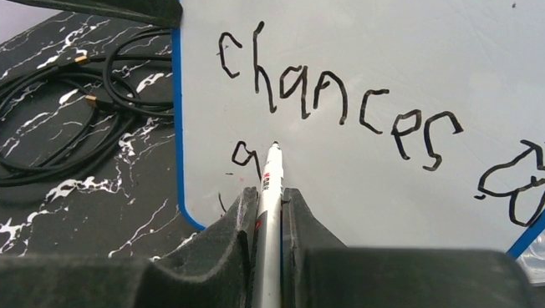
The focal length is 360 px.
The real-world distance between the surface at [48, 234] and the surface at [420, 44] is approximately 32.5 centimetres.
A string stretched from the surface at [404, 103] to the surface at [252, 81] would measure 7.6 centimetres.
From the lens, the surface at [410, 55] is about 14.7 centimetres away.
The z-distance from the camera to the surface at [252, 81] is 18.8 centimetres.
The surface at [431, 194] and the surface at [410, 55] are 7.0 centimetres apart.
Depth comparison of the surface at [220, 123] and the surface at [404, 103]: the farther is the surface at [220, 123].
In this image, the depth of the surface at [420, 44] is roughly 14.3 centimetres.
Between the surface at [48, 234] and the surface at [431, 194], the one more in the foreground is the surface at [431, 194].
